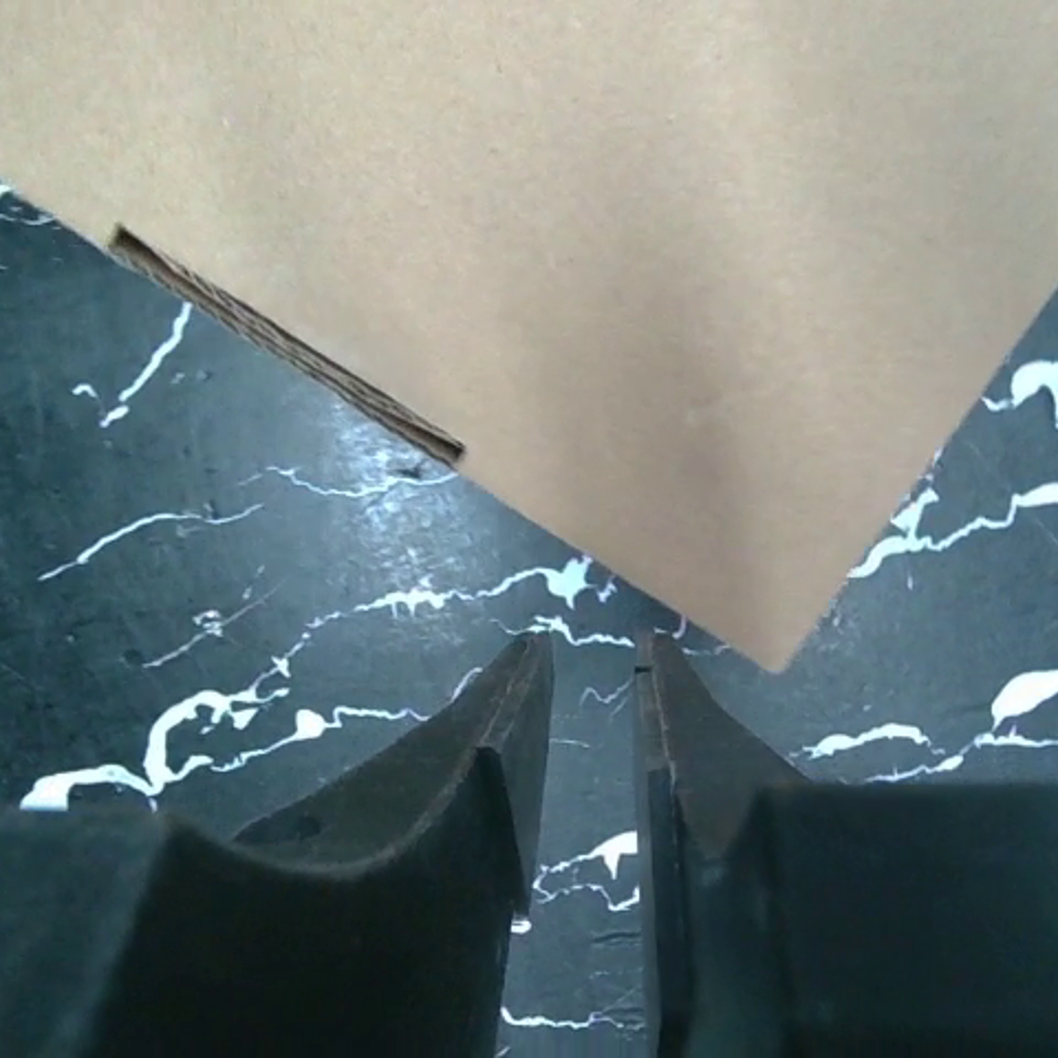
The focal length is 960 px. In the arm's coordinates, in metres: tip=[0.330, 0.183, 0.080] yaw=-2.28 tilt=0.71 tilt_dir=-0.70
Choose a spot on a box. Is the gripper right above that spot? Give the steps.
Box: pixel (583, 265)
Where the gripper would land: (598, 572)
Gap right in the image ≈ 0.000 m
Gap up in the image ≈ 0.058 m
Image right, in the arm's axes = (cos(yaw), sin(yaw)) = (cos(-2.28), sin(-2.28)) = (-0.651, -0.759)
Image up, in the arm's axes = (-sin(yaw), cos(yaw)) = (0.759, -0.651)
Move = gap right × image right + gap up × image up = 0.000 × (-0.651, -0.759) + 0.058 × (0.759, -0.651) = (0.044, -0.038) m
Target = tip + move = (0.330, 0.183) + (0.044, -0.038) = (0.374, 0.145) m
Length of the move = √(0.044² + (-0.038)²) = 0.058 m
Lined up (within 0.02 m)? 0.058 ≥ 0.02, so no
